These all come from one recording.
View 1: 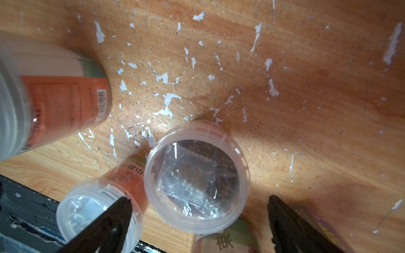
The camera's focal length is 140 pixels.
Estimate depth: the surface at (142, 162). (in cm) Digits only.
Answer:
16.0
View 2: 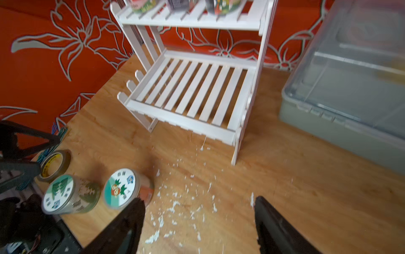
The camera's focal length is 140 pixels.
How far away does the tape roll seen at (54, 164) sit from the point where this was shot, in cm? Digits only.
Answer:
49.0
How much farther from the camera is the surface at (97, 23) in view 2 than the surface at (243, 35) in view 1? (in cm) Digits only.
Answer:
49.9
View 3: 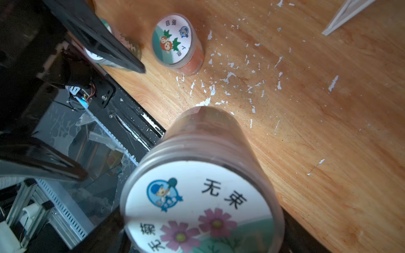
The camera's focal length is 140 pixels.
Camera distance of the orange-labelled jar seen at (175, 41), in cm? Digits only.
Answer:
24.5
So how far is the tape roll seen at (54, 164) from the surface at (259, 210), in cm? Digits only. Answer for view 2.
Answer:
67.4
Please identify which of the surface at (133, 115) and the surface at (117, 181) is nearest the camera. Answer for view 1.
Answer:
surface at (117, 181)
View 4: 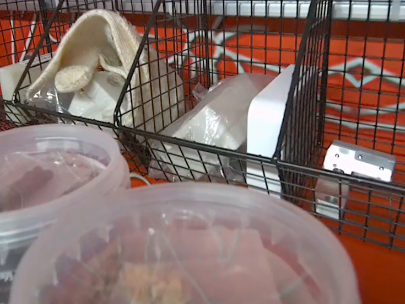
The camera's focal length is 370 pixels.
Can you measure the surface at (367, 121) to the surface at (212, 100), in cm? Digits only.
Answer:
15.9
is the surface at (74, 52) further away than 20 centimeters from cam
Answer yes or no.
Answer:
Yes
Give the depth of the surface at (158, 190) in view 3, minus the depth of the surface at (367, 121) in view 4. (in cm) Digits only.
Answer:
-27.0
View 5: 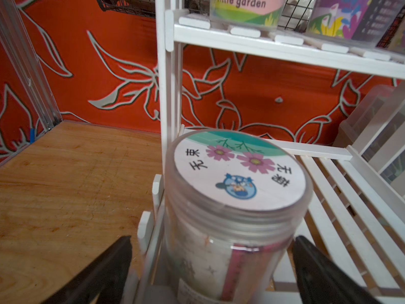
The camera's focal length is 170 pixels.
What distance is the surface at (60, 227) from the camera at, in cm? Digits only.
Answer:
28.3
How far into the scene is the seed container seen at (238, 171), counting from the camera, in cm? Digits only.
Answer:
9.6
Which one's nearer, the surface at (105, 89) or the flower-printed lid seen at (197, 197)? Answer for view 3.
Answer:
flower-printed lid seen at (197, 197)
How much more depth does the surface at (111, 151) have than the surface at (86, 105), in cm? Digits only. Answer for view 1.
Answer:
4.5
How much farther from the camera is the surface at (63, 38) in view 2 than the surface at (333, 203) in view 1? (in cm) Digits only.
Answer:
40.4
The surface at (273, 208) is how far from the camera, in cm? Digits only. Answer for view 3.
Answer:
7.3
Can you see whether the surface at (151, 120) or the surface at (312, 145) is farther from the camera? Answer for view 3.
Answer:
surface at (151, 120)
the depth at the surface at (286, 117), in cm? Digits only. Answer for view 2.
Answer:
37.4
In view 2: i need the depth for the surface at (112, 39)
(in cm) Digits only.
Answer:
69.8
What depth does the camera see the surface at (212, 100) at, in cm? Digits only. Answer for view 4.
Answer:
27.1
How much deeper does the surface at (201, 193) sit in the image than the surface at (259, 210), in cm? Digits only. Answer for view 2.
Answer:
27.0
